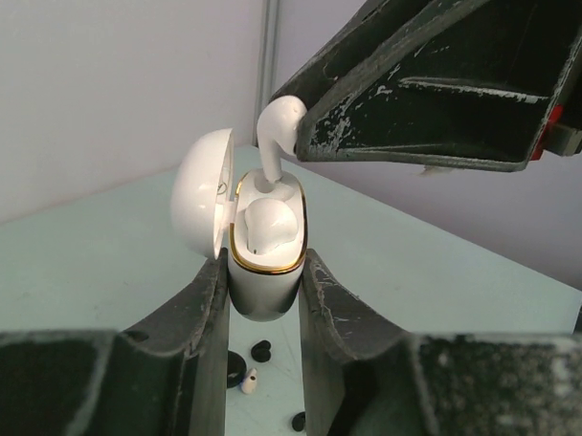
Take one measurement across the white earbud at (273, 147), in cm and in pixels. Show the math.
True size ≈ 2.7 cm
Endpoints: (266, 178), (287, 96)
Size in the image = sqrt((287 - 266)^2 + (178 - 96)^2) = 85 px
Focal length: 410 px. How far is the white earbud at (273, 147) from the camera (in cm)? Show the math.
Distance = focal length * true size / size in the image = 410 * 2.7 / 85 = 13.0 cm
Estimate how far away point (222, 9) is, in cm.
77.0
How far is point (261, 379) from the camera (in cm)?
43.0
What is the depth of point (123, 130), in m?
0.715
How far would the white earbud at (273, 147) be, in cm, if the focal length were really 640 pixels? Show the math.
Distance = focal length * true size / size in the image = 640 * 2.7 / 85 = 20.3 cm
